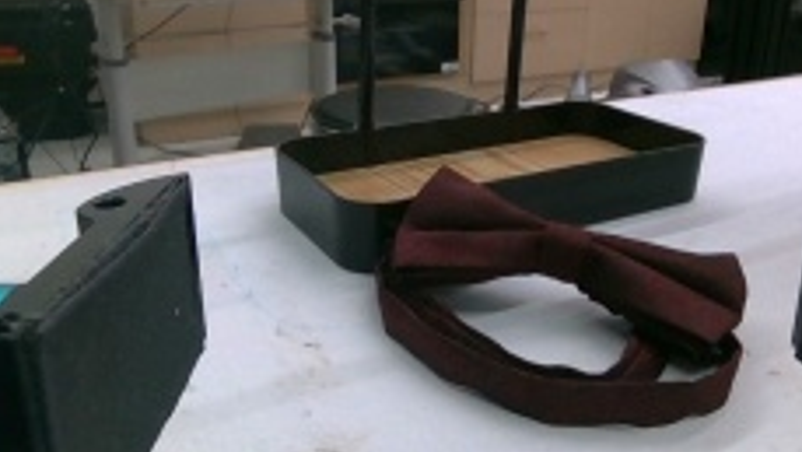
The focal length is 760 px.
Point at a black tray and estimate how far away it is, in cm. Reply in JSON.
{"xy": [632, 176], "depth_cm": 35.1}
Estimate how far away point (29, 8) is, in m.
2.438
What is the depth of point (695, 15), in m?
3.257
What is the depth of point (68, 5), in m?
2.475
